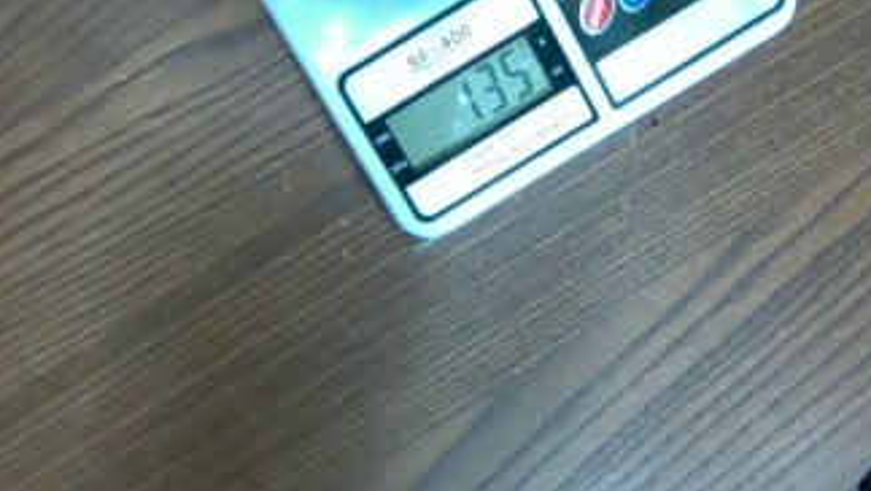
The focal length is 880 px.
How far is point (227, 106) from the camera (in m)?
0.296
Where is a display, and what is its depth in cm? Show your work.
Pixel: (497, 87)
Edge pixels: (399, 147), (539, 61)
Apparent size = √((539 - 399)² + (147 - 61)²) = 164 px
Physical size ≈ 5.3 cm
Distance = focal length · physical size / apparent size = 880 · 5.3 / 164 = 28.4 cm
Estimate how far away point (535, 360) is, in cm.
31.3
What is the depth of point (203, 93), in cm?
29.5
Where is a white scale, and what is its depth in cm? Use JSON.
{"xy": [497, 33], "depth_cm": 28.0}
